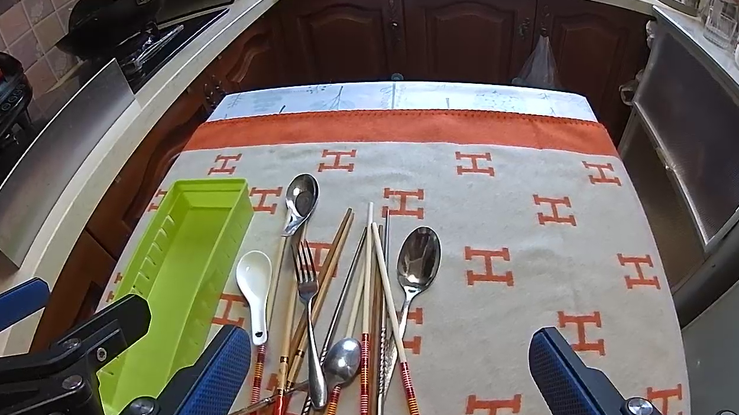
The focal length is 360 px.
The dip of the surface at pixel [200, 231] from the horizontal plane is 1°.
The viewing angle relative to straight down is 42°.
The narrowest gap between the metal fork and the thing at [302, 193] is 2 centimeters.
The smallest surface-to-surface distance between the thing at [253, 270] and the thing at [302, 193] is 3 centimeters.
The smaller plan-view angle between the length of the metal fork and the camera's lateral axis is 79°.
